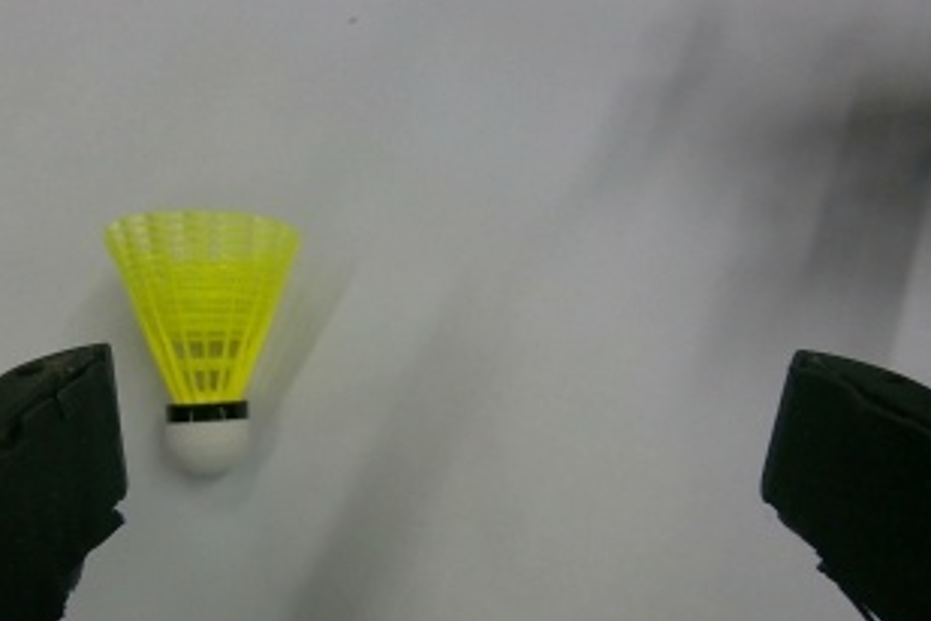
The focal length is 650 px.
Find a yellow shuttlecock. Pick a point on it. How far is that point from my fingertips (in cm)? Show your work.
Where the fingertips would meet: pixel (442, 384), depth ≈ 11.2 cm
Yellow shuttlecock: pixel (203, 260), depth ≈ 19.2 cm
Forward = object depth - fingertip depth = 19.2 - 11.2 = 8.0 cm
Right of the fingertips ≈ -6.2 cm
Down from the fingertips ≈ -3.2 cm
Total distance = √(forward² + right² + down²) = √(8.0² + (-6.2)² + (-3.2)²) = 10.6 cm
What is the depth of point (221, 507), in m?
0.216
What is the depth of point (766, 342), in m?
0.248
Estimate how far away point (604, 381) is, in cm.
23.9
